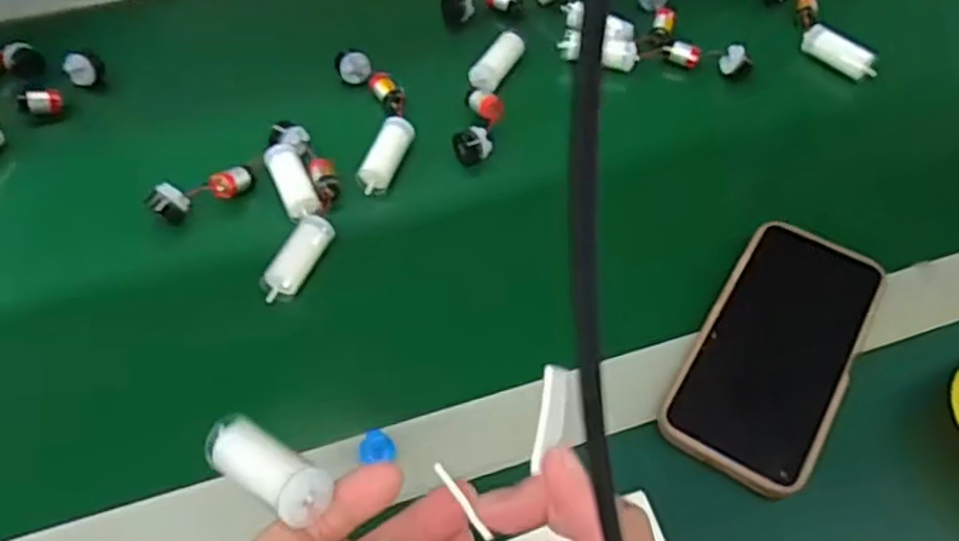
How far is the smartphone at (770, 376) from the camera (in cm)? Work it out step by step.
Edge pixels: (837, 244), (724, 473)
Actual size parallel to the image plane ≈ 13.9 cm
Apparent size = √((837 − 724)² + (473 − 244)²) = 255 px
Focal length ≈ 790 px
Distance = focal length × actual size / apparent size = 790 × 13.9 / 255 = 43.1 cm
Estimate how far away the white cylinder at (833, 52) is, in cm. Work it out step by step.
Edge pixels: (803, 33), (876, 74)
Actual size parallel to the image plane ≈ 6.2 cm
Apparent size = √((876 − 803)² + (74 − 33)²) = 84 px
Distance = focal length × actual size / apparent size = 790 × 6.2 / 84 = 58.3 cm
